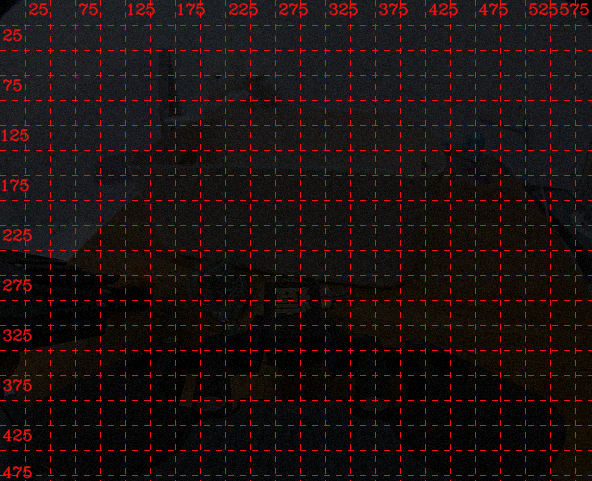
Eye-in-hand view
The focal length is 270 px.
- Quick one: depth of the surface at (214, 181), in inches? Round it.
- 8 inches
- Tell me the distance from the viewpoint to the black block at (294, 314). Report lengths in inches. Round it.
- 5 inches
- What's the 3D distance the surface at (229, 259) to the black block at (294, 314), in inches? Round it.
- 6 inches
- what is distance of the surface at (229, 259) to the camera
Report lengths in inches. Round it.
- 10 inches
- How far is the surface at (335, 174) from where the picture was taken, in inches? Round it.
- 6 inches
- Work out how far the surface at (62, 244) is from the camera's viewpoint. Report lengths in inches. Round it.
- 33 inches
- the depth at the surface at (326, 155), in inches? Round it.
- 14 inches
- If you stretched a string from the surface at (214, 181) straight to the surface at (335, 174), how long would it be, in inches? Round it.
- 3 inches
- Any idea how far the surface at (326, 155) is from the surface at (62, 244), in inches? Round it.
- 43 inches
